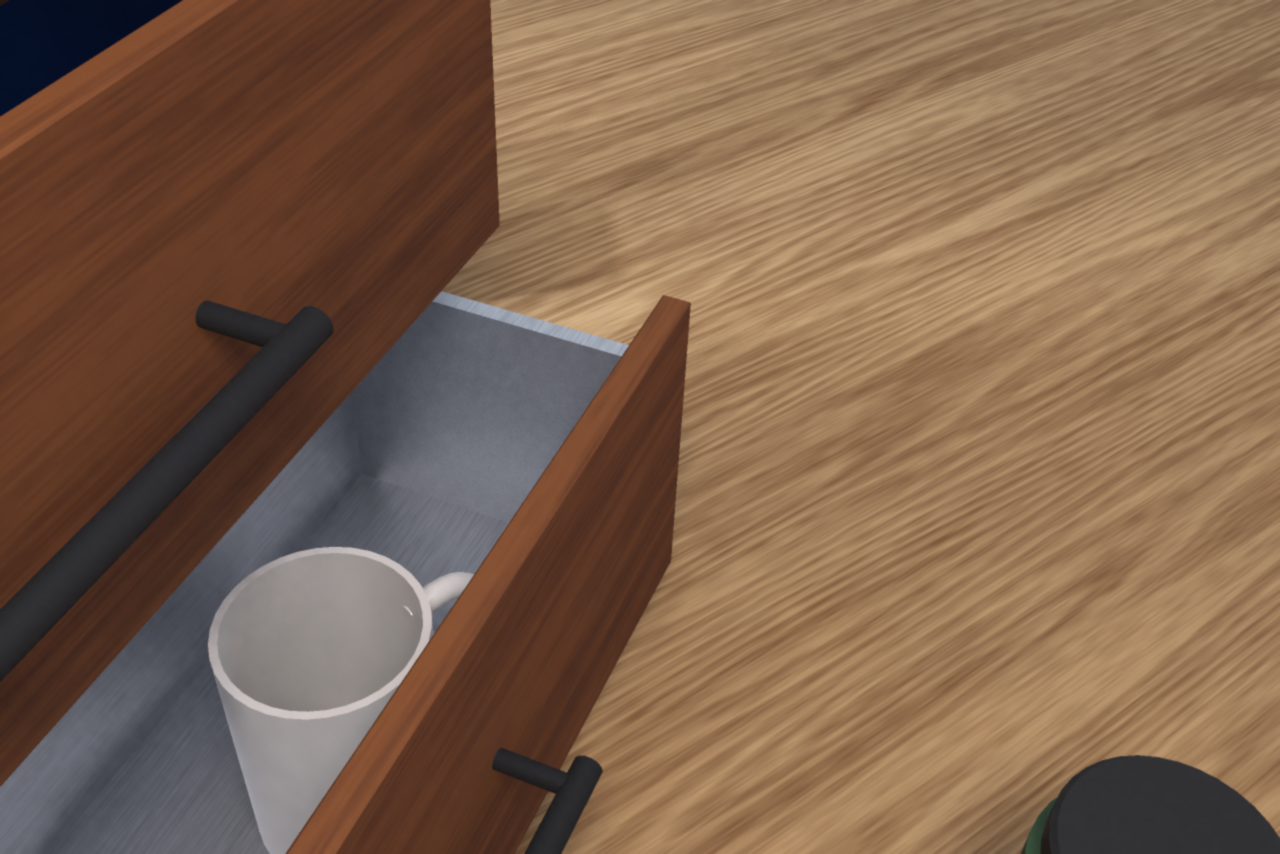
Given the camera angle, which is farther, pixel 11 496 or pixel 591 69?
pixel 591 69

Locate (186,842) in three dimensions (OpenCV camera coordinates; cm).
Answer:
(-17.6, 16.1, 51.9)

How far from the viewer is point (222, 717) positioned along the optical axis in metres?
0.562

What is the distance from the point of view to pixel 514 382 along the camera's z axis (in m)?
0.587

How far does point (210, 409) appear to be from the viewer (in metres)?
0.336

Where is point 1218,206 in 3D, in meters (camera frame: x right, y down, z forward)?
(0.390, -0.149, 0.903)

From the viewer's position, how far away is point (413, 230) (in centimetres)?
47.7

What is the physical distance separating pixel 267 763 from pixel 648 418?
188 mm

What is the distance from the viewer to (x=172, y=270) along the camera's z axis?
354mm

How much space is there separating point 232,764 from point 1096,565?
41.2cm

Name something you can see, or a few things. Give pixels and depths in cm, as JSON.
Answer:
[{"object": "mug", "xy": [314, 661], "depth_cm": 52.5}]

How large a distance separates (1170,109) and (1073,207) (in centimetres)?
17.5

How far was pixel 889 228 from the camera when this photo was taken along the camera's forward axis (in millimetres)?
870

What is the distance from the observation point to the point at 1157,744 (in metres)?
0.581

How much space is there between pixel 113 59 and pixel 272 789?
0.262 metres

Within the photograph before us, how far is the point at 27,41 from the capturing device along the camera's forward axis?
0.498 m

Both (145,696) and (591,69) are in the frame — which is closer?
(145,696)
